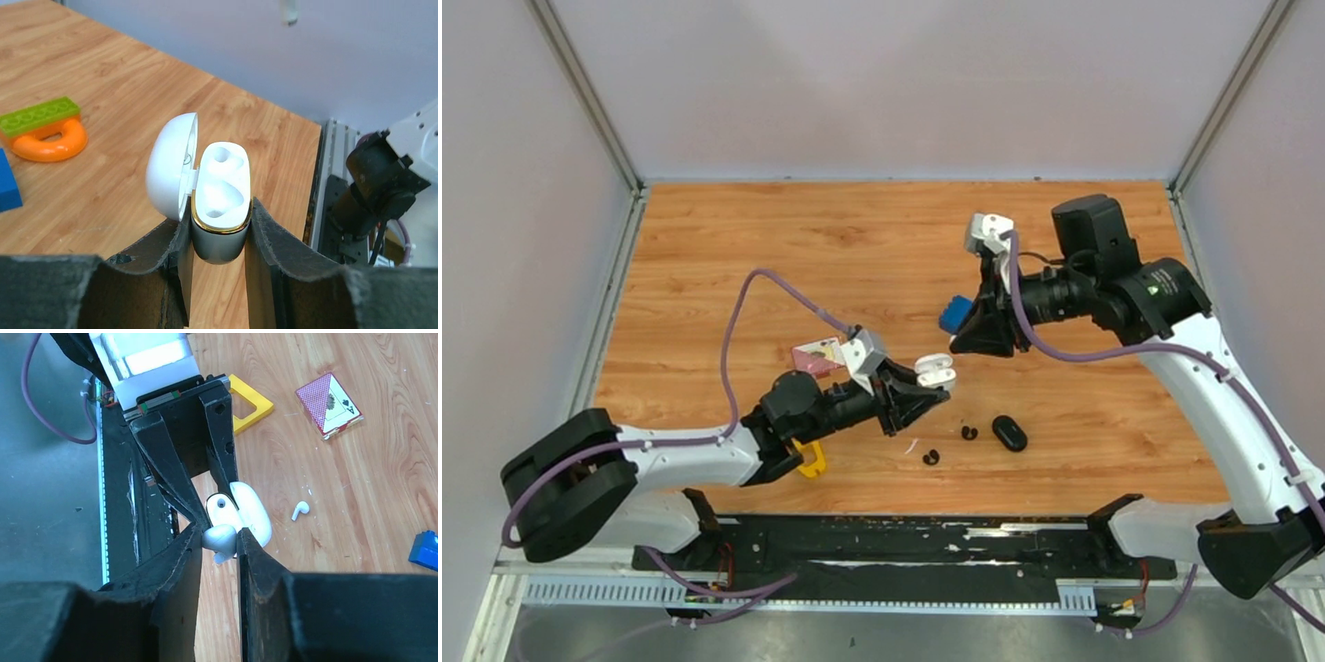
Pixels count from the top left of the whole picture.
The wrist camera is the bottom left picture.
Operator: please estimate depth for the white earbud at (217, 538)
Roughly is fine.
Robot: 14 cm
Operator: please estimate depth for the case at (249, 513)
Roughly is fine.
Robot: 21 cm
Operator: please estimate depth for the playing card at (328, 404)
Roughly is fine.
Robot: 44 cm
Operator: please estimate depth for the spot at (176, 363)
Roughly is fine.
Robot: 19 cm
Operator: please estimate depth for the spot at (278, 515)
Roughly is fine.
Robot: 44 cm
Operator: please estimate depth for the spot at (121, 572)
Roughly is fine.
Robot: 48 cm
